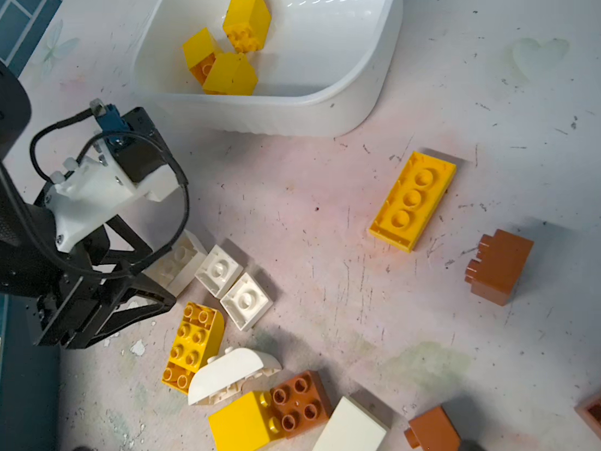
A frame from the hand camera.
### Does the heart at x=537, y=58 need to be pushed right or left to be horizontally centred in the photo?
left

### Seen from the wrist camera, is moving the yellow lego at x=420, y=185 toward the heart at x=537, y=58 a move to the right or to the left?
right

### In the robot's view, is the yellow lego at x=420, y=185 narrower than 19 mm?
nope

### On the screen, to get to the yellow lego at x=420, y=185, which vertical direction does the heart at x=537, y=58 need to take?
down

